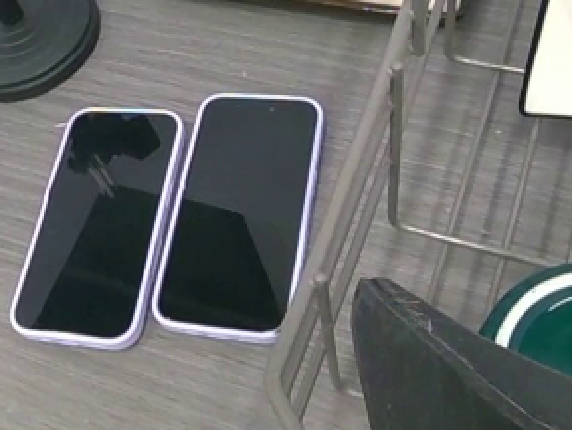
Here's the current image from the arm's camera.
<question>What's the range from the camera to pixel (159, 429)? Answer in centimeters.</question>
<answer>38.8 centimeters</answer>
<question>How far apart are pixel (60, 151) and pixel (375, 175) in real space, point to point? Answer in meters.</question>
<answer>0.189 meters</answer>
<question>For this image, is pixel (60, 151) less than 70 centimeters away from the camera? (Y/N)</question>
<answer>Y</answer>
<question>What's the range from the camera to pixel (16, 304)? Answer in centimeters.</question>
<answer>41.7 centimeters</answer>
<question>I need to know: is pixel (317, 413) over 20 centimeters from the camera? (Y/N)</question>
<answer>Y</answer>
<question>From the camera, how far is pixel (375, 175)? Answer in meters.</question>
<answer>0.447 meters</answer>
